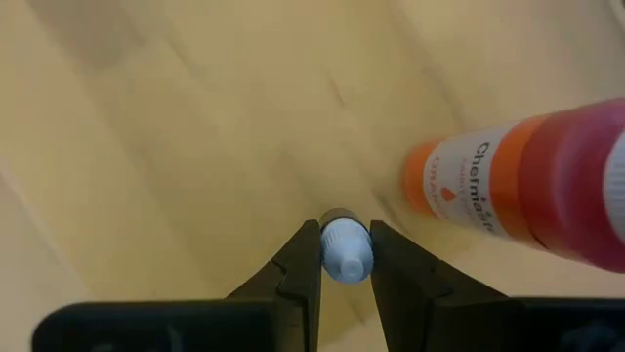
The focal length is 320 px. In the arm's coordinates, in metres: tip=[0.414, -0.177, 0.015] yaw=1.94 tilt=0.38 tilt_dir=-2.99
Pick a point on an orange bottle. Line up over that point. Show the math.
Orange bottle: pixel (521, 180)
Spot straight below the gripper: (344, 231)
Offset right in the image ≈ 0.032 m
Offset up in the image ≈ 0.017 m
Image right, in the arm's axes = (cos(yaw), sin(yaw)) = (cos(1.94), sin(1.94)) = (-0.361, 0.933)
Image up, in the arm's axes = (-sin(yaw), cos(yaw)) = (-0.933, -0.361)
Move = offset right * image right + offset up * image up = 0.032 * (-0.361, 0.933) + 0.017 * (-0.933, -0.361) = (-0.027, 0.024) m
New position = tip + move = (0.414, -0.177) + (-0.027, 0.024) = (0.387, -0.153) m
Distance to move = sqrt((-0.027)^2 + 0.024^2) = 0.036 m
Already lined up (within 0.02 m)? 0.036 >= 0.02, so no
